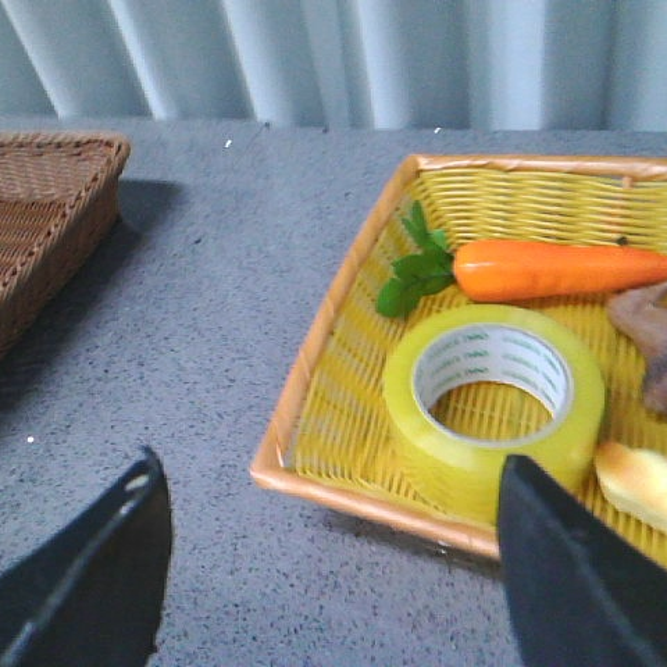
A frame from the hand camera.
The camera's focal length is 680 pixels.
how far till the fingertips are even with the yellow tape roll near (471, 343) The yellow tape roll near (471, 343) lies ahead of the gripper tips, along the gripper axis, by 25.9 centimetres.
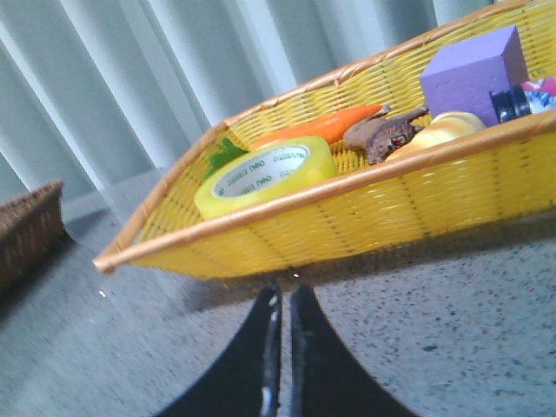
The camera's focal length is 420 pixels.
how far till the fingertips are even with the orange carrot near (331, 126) The orange carrot near (331, 126) lies ahead of the gripper tips, along the gripper axis, by 32.0 centimetres.
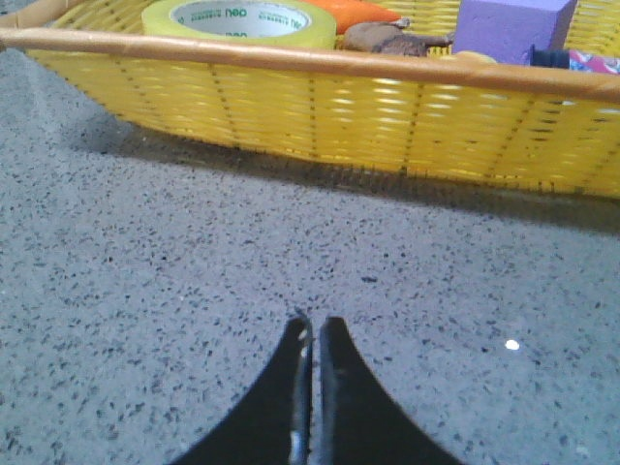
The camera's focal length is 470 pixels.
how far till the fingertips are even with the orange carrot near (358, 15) The orange carrot near (358, 15) lies ahead of the gripper tips, along the gripper axis, by 31.8 centimetres.
